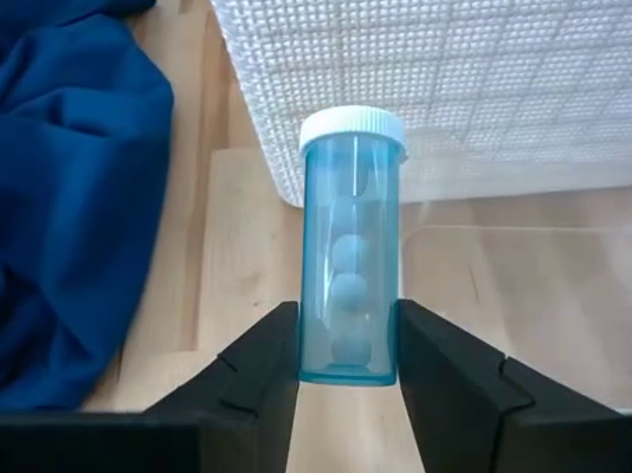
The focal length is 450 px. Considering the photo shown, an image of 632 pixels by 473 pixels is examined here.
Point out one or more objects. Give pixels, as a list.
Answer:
- clear blue pill bottle [349, 248]

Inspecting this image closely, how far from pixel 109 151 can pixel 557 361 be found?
0.278m

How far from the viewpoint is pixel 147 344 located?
0.851 feet

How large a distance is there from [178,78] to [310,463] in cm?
31.9

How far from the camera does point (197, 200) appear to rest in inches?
12.31

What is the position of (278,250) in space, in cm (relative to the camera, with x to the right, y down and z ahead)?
(-2.4, 0.9, 28.8)

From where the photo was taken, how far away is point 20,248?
24.9 cm

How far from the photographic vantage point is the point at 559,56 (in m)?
0.198

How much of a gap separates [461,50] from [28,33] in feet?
1.134

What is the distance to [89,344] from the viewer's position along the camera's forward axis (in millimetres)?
237

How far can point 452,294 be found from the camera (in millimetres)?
266

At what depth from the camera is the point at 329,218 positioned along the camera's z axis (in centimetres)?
10.5

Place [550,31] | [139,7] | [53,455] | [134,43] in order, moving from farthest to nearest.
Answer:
[139,7] > [134,43] > [550,31] > [53,455]

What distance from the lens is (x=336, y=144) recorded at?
0.109 meters

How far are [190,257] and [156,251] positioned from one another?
25 mm

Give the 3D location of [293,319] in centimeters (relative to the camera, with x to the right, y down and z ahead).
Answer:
(-0.5, 1.7, 9.4)

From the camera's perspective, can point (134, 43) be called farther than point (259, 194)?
Yes

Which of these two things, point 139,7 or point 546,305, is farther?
point 139,7
